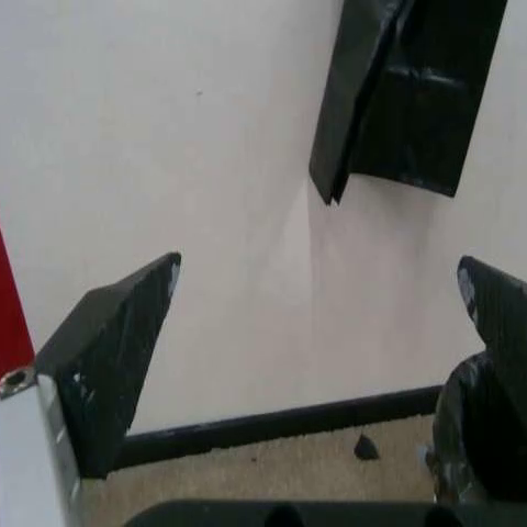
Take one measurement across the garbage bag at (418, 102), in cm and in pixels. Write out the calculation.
True span ≈ 20.3 cm
Edge pixels: (327, 82), (475, 115)
Span in pixels = sqrt((475 - 327)^2 + (115 - 82)^2) = 152 px
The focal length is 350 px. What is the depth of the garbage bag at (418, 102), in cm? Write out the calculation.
Distance from the camera = focal length * true span / span in pixels = 350 * 20.3 / 152 = 46.7 cm
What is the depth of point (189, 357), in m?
0.605
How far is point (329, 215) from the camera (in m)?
0.566
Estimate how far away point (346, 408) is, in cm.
70.0
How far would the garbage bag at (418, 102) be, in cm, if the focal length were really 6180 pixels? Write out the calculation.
Distance from the camera = focal length * true span / span in pixels = 6180 * 20.3 / 152 = 825.4 cm
